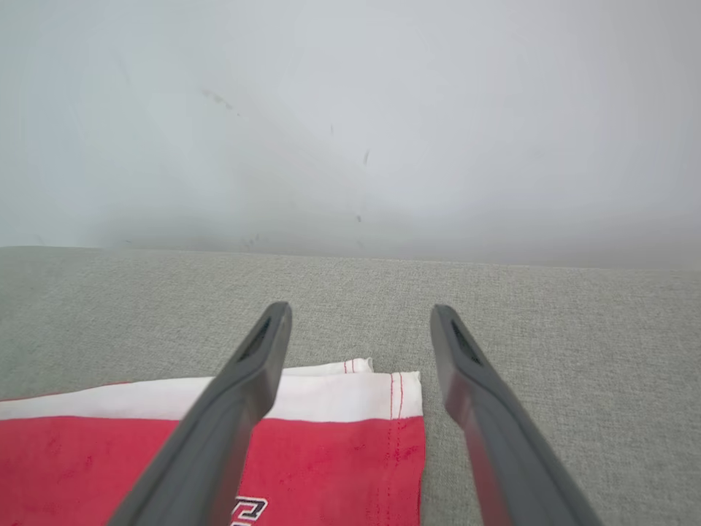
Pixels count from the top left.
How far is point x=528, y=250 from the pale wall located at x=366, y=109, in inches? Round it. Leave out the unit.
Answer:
10
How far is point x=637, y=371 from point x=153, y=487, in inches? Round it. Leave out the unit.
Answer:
8
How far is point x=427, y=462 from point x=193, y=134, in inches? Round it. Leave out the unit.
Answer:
18
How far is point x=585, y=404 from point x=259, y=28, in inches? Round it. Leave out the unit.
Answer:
16
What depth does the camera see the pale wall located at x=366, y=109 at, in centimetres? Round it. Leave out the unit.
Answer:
37
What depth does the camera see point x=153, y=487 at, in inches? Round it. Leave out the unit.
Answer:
2
